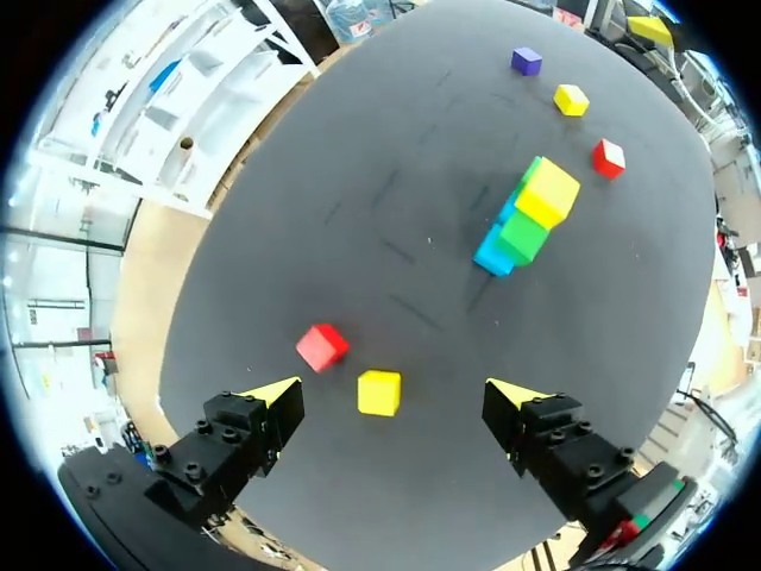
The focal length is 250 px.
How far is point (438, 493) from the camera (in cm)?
20.4
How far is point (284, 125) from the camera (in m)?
0.267
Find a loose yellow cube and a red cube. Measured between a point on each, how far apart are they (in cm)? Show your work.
Loose yellow cube: pixel (378, 394), depth ≈ 19.5 cm
Red cube: pixel (322, 345), depth ≈ 20.7 cm
Offset across the image ≈ 6.2 cm
Depth offset = 20.7 - 19.5 = 1.2 cm
Straight-line distance = √(offset across the image² + depth offset²) = √(6.2² + 1.2²) = 6.3 cm
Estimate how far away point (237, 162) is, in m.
1.108
